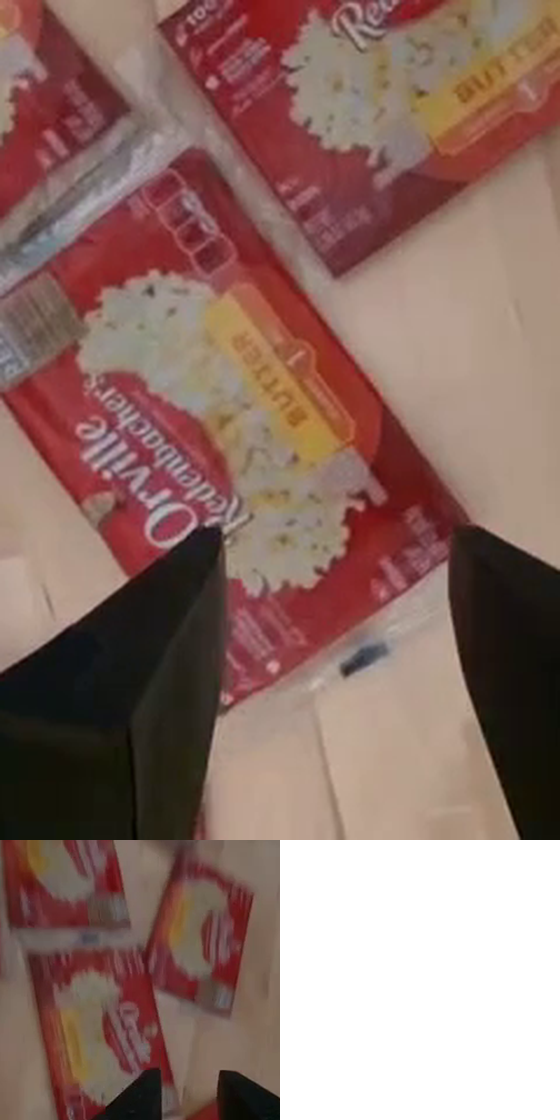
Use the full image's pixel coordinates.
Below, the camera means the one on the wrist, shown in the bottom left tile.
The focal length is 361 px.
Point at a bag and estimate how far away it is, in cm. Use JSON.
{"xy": [99, 1038], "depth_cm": 30.4}
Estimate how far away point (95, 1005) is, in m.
0.308
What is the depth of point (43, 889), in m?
0.307
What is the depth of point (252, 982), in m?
0.414
